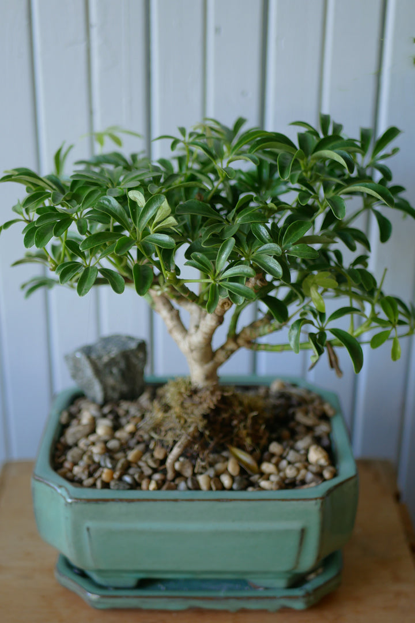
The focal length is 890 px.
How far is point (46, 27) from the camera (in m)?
0.70
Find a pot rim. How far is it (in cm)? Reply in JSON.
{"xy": [159, 495], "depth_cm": 56.6}
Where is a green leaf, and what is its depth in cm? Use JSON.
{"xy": [370, 191], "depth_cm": 52.9}
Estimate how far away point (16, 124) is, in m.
0.73
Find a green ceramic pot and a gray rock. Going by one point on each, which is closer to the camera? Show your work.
Green ceramic pot: at (196, 521), depth ≈ 56.6 cm
Gray rock: at (109, 368), depth ≈ 66.4 cm
Comparison: 56.6 < 66.4
Answer: green ceramic pot
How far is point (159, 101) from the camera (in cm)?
72.4
